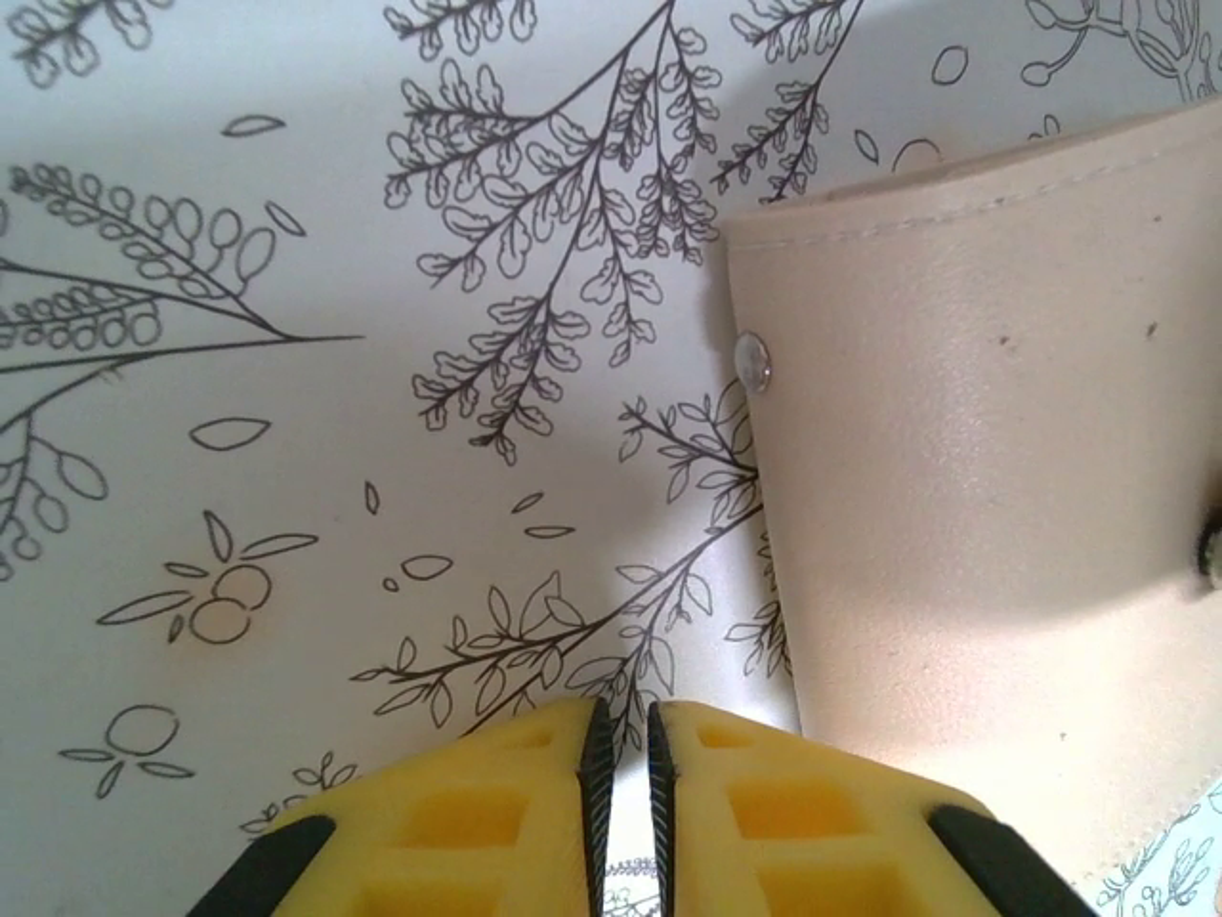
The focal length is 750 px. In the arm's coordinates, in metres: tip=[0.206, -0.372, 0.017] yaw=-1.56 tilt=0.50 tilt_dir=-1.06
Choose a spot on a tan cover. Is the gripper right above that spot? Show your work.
Tan cover: pixel (986, 415)
Spot straight below the gripper: (624, 724)
Offset right in the image ≈ 0.032 m
Offset up in the image ≈ 0.041 m
Image right, in the arm's axes = (cos(yaw), sin(yaw)) = (cos(-1.56), sin(-1.56)) = (0.011, -1.000)
Image up, in the arm's axes = (-sin(yaw), cos(yaw)) = (1.000, 0.011)
Move = offset right × image right + offset up × image up = 0.032 × (0.011, -1.000) + 0.041 × (1.000, 0.011) = (0.041, -0.032) m
Goal = tip + move = (0.206, -0.372) + (0.041, -0.032) = (0.247, -0.404) m
Distance to move = √(0.041² + (-0.032)²) = 0.052 m
Lined up (within 0.02 m)? 0.052 ≥ 0.02, so no
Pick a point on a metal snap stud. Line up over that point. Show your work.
Metal snap stud: pixel (753, 363)
Spot straight below the gripper: (624, 724)
Offset right in the image ≈ 0.013 m
Offset up in the image ≈ 0.047 m
Image right, in the arm's axes = (cos(yaw), sin(yaw)) = (cos(-1.56), sin(-1.56)) = (0.011, -1.000)
Image up, in the arm's axes = (-sin(yaw), cos(yaw)) = (1.000, 0.011)
Move = offset right × image right + offset up × image up = 0.013 × (0.011, -1.000) + 0.047 × (1.000, 0.011) = (0.047, -0.012) m
Goal = tip + move = (0.206, -0.372) + (0.047, -0.012) = (0.253, -0.384) m
Distance to move = √(0.047² + (-0.012)²) = 0.049 m
Lined up before the move (within 0.02 m)? 0.049 ≥ 0.02, so no
